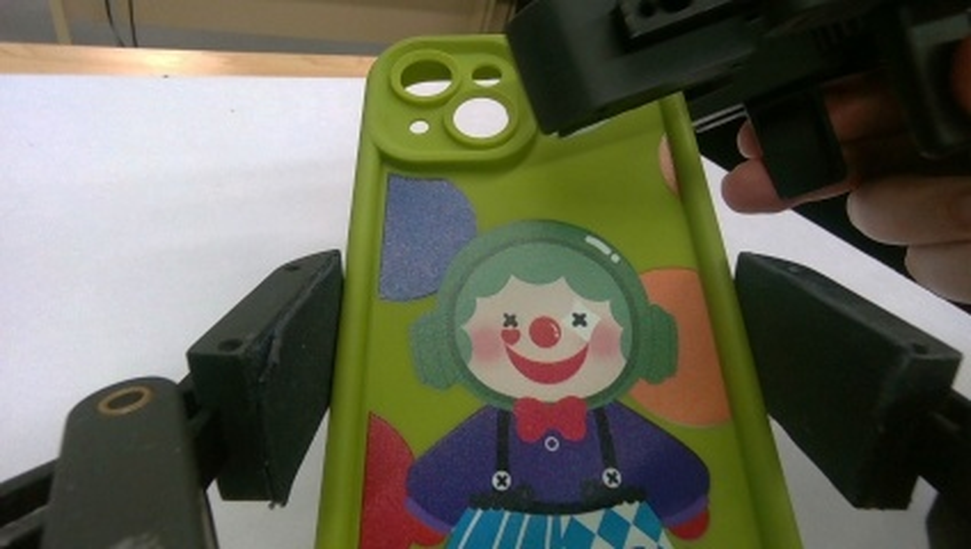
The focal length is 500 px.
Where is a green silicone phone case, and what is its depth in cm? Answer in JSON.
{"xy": [548, 412], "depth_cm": 8.3}
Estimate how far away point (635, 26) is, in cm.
8.5
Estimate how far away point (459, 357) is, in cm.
8.6
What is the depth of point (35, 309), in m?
0.168
